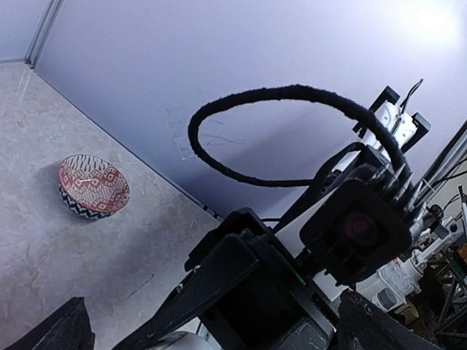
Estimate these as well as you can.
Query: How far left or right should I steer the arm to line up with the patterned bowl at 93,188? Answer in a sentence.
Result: Lining my fingers up with the patterned bowl at 93,188 takes a sideways move of 19.3 centimetres left.
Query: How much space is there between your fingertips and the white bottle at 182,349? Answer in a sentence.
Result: Measured from the fingertips, the white bottle at 182,349 is 2.3 centimetres away.
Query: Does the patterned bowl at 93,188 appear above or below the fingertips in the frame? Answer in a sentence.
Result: In the frame, the patterned bowl at 93,188 is above the fingertips.
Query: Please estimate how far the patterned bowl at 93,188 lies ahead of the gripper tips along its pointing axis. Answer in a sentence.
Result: Along where the gripper points, the separation between its tips and the patterned bowl at 93,188 is 34.1 centimetres.
